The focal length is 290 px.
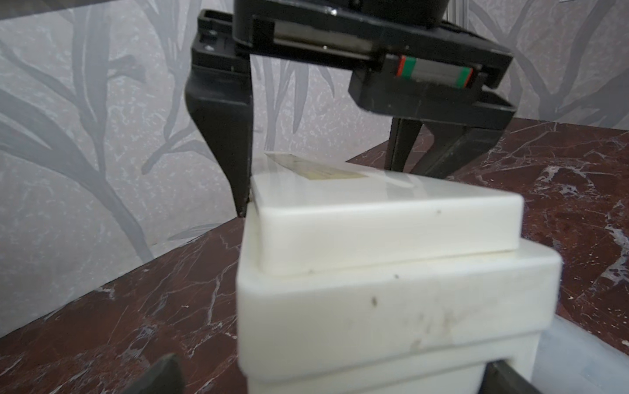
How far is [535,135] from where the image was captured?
536mm

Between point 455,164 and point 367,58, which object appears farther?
point 455,164

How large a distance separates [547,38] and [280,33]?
741 millimetres

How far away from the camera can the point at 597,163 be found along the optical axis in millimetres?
417

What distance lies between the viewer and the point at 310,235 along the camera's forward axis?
2.41 inches

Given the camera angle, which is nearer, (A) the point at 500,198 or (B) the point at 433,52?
(A) the point at 500,198

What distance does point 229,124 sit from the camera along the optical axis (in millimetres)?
103

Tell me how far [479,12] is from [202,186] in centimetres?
72.6

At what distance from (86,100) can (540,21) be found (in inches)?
32.85

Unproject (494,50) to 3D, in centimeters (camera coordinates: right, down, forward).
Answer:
(6.6, -5.0, 10.5)

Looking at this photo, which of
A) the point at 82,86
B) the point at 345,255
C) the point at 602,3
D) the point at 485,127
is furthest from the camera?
the point at 602,3

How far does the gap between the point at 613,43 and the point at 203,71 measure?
2.400 feet

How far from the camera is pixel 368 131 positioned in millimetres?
702

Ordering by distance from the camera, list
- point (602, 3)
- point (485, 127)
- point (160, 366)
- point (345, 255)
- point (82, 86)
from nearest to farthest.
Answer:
point (345, 255) < point (160, 366) < point (485, 127) < point (82, 86) < point (602, 3)

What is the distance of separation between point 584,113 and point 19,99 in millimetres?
959

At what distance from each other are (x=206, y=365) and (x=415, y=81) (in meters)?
0.322

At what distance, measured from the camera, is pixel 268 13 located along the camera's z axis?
0.284ft

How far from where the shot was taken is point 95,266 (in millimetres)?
507

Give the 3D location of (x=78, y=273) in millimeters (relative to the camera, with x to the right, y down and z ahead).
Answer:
(-386, 118, 499)

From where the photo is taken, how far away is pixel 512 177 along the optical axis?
1.458ft

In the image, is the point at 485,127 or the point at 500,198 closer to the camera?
the point at 500,198

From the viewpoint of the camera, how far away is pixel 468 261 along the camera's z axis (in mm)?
70

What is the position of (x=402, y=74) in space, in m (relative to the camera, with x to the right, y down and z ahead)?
(0.031, -0.040, 0.103)
